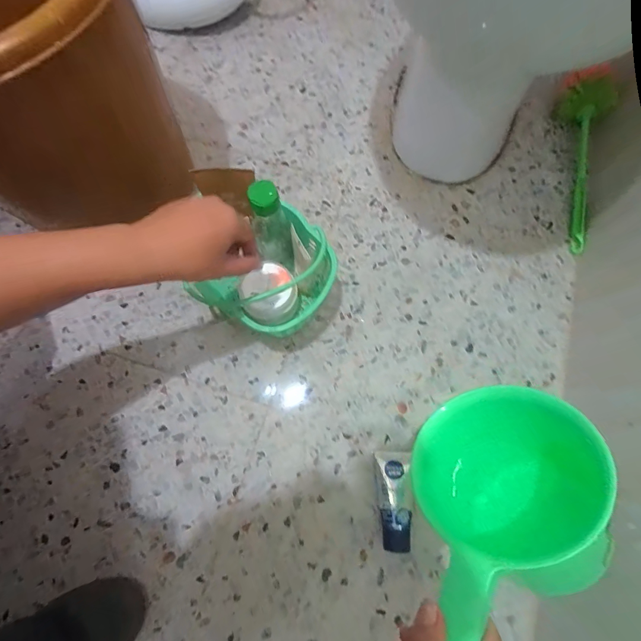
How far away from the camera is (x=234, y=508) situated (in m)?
0.47

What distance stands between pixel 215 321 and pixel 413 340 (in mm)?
303

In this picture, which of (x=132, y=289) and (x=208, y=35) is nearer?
(x=132, y=289)

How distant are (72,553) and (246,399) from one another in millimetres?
286

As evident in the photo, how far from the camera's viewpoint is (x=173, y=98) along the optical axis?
663 mm

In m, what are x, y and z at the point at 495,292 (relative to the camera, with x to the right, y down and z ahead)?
(0.277, -0.044, 0.556)

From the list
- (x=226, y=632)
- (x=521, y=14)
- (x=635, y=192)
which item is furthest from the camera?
(x=521, y=14)

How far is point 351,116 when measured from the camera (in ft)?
2.14

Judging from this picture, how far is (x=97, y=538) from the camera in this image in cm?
45.7

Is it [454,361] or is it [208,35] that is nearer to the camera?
[454,361]

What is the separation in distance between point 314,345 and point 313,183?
287 millimetres

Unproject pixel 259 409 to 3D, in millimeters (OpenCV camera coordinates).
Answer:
(-87, 128, 506)

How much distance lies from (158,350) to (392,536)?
0.41 meters

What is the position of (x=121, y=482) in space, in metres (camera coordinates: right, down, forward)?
(-0.270, 0.220, 0.477)

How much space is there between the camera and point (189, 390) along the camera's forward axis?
513mm

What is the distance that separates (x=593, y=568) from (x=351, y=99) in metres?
0.74

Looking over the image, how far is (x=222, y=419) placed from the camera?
502 millimetres

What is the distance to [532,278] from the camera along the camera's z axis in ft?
1.84

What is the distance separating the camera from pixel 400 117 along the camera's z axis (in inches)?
25.43

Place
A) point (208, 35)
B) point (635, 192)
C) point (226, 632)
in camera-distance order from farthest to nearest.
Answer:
point (208, 35), point (635, 192), point (226, 632)

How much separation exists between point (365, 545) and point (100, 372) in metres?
0.44

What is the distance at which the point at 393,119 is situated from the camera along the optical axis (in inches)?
25.47

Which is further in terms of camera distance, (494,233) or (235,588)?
(494,233)
